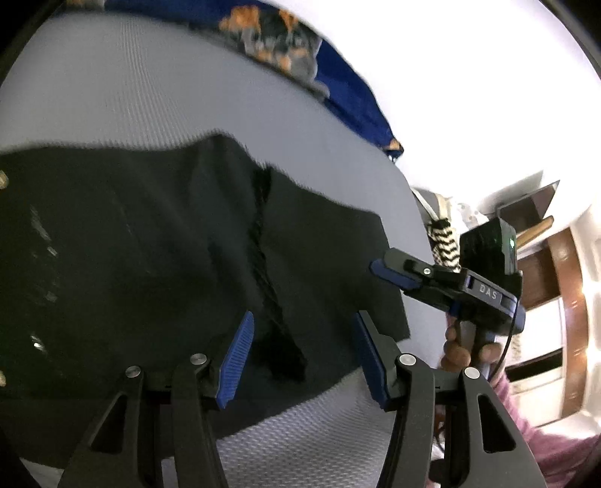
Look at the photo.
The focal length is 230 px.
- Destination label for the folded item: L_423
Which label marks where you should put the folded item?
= L_423
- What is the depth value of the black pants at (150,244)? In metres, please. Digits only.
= 0.150
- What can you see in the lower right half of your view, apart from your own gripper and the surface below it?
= another gripper, a hand, a pink sleeve
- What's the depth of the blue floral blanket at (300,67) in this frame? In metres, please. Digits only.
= 0.350
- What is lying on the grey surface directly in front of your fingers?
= a black cloth garment
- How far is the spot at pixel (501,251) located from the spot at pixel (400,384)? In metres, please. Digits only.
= 0.203
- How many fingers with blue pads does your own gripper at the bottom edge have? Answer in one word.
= two
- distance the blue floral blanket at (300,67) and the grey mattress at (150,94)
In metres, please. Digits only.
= 0.306
